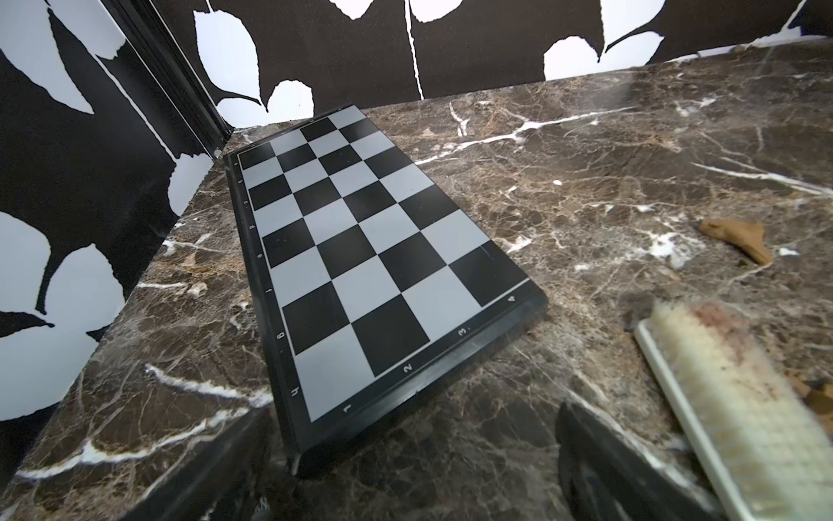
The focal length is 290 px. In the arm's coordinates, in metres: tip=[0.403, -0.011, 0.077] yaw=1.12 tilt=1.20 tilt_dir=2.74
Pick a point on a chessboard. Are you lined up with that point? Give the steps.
Chessboard: at (386, 288)
Where the gripper would land if lowered straight down: (427, 455)
Gap right in the image ≈ -0.017 m
Gap up in the image ≈ 0.071 m
Image right, in the arm's axes = (cos(yaw), sin(yaw)) = (cos(1.12), sin(1.12)) = (0.436, 0.900)
Image up, in the arm's axes = (-sin(yaw), cos(yaw)) = (-0.900, 0.436)
Move = gap right × image right + gap up × image up = -0.017 × (0.436, 0.900) + 0.071 × (-0.900, 0.436) = (-0.071, 0.016) m
Target = tip + move = (0.403, -0.011) + (-0.071, 0.016) = (0.332, 0.005) m
Distance to move = √((-0.071)² + 0.016²) = 0.073 m
Lined up (within 0.02 m)? 0.073 ≥ 0.02, so no
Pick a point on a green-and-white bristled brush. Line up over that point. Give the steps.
Green-and-white bristled brush: at (744, 389)
Where the gripper would land if lowered straight down: (427, 455)
Gap right in the image ≈ 0.131 m
Gap up in the image ≈ 0.012 m
Image right, in the arm's axes = (cos(yaw), sin(yaw)) = (cos(1.12), sin(1.12)) = (0.436, 0.900)
Image up, in the arm's axes = (-sin(yaw), cos(yaw)) = (-0.900, 0.436)
Move = gap right × image right + gap up × image up = 0.131 × (0.436, 0.900) + 0.012 × (-0.900, 0.436) = (0.046, 0.123) m
Target = tip + move = (0.403, -0.011) + (0.046, 0.123) = (0.449, 0.112) m
Distance to move = √(0.046² + 0.123²) = 0.131 m
Lined up before the move (within 0.02 m)? 0.131 ≥ 0.02, so no
